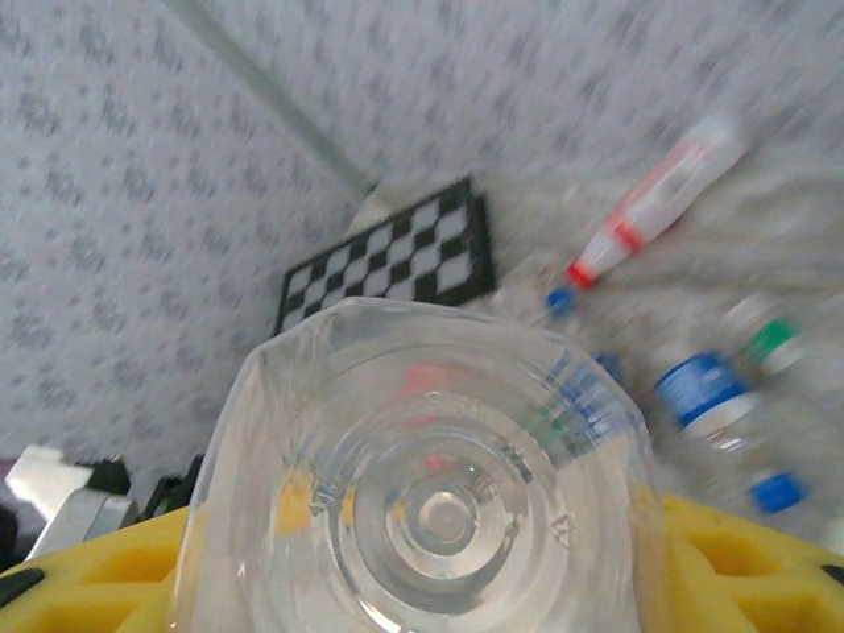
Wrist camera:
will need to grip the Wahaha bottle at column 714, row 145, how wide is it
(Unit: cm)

5.1 cm.

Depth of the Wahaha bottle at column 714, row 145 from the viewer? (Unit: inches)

19.2 in.

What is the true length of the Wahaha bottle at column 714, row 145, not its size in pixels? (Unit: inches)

8.9 in.

